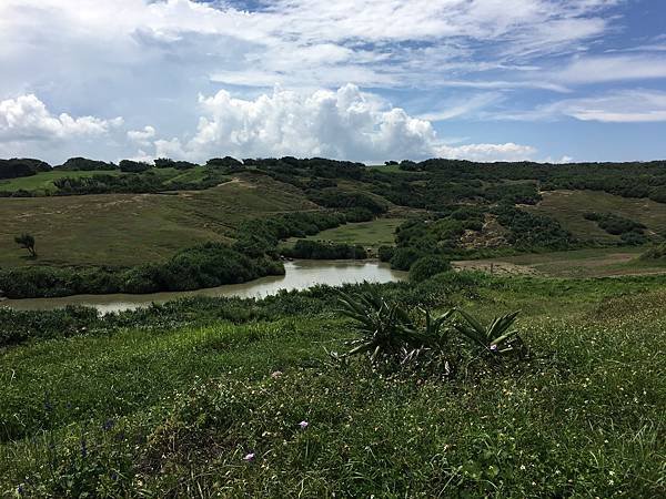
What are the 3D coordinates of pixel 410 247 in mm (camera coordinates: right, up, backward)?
(6098, 132, -42562)

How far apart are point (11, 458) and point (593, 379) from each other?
5390 millimetres

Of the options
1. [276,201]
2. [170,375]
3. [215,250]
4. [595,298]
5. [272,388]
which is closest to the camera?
[272,388]

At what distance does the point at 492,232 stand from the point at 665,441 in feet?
156

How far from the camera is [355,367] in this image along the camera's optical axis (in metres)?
6.45

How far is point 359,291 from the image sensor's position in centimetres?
2320

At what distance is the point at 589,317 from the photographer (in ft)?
41.3

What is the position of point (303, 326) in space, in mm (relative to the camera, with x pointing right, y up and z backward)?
(-778, -2042, -14250)

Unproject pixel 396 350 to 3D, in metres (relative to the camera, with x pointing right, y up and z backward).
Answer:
(0.82, -1.31, -6.92)

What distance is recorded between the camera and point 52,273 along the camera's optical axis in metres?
27.5

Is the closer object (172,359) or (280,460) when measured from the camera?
(280,460)

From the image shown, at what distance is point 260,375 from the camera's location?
7.47m

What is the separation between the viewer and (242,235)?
46312mm

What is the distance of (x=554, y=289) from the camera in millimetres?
23234

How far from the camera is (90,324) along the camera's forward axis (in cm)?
1639

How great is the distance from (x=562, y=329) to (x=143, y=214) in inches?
1668

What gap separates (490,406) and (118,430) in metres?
3.32

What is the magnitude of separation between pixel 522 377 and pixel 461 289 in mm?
17673

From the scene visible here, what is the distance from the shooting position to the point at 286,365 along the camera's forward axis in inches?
327

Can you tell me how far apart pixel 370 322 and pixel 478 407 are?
2.74 m

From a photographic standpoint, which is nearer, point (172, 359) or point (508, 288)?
point (172, 359)

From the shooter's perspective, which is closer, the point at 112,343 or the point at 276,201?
the point at 112,343

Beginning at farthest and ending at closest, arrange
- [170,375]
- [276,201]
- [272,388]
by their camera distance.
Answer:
[276,201]
[170,375]
[272,388]
